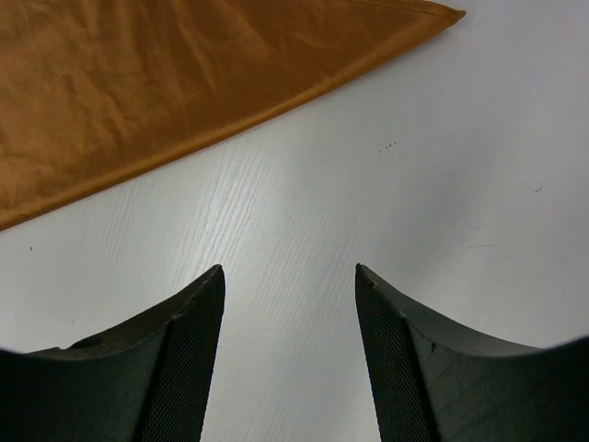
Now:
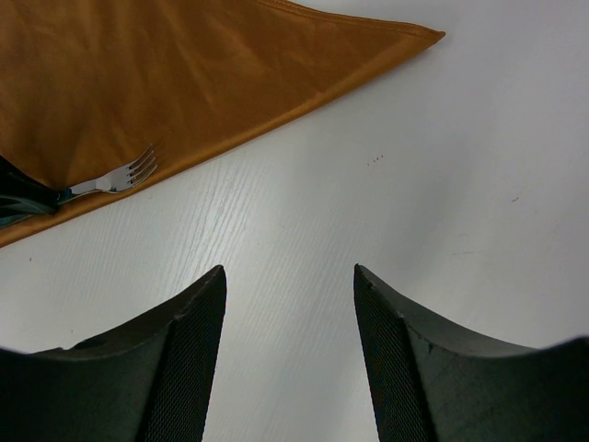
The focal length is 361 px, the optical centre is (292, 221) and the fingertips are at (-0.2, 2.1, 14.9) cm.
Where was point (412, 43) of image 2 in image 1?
[429, 23]
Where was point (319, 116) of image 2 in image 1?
[328, 101]
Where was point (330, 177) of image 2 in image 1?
[339, 165]
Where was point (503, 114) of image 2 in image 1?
[526, 102]
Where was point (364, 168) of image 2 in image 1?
[376, 155]
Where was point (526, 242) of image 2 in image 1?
[548, 235]
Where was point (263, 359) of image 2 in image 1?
[268, 354]
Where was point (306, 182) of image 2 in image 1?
[313, 171]
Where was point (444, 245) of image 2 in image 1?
[459, 237]
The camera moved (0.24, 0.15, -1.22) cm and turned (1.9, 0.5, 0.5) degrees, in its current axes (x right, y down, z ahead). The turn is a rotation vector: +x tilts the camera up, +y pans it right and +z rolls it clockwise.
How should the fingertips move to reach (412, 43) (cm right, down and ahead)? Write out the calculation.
Same point in image 1: (429, 23)
Lens distortion: small
With the camera's turn undone = (429, 23) rotated by (-1.9, -0.5, -0.5) degrees = (421, 38)
Parallax in x = 421 - 412 = 9 px, too small to triangulate
Depth ≈ 26.9 cm
Right of the camera = (x - centre x) · depth / focal length = (412 - 292) · 26.9 / 361 = 8.9 cm
Down from the camera = (y - centre y) · depth / focal length = (43 - 221) · 26.9 / 361 = -13.3 cm
From the fingertips = (right, down, depth) - fingertips = (8.9, -13.3, 26.9) - (-0.2, 2.1, 14.9) = (9.1, -15.4, 12.0) cm
Is that point where the fingertips would close? no
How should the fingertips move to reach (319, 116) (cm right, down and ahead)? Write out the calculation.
Same point in image 1: (328, 101)
Lens distortion: small
With the camera's turn undone = (328, 101) rotated by (-1.9, -0.5, -0.5) degrees = (323, 114)
Parallax in x = 323 - 319 = 4 px, too small to triangulate
Depth ≈ 29.0 cm
Right of the camera = (x - centre x) · depth / focal length = (319 - 292) · 29.0 / 361 = 2.2 cm
Down from the camera = (y - centre y) · depth / focal length = (116 - 221) · 29.0 / 361 = -8.4 cm
From the fingertips = (right, down, depth) - fingertips = (2.2, -8.4, 29.0) - (-0.2, 2.1, 14.9) = (2.4, -10.5, 14.1) cm
Is that point where the fingertips would close? no
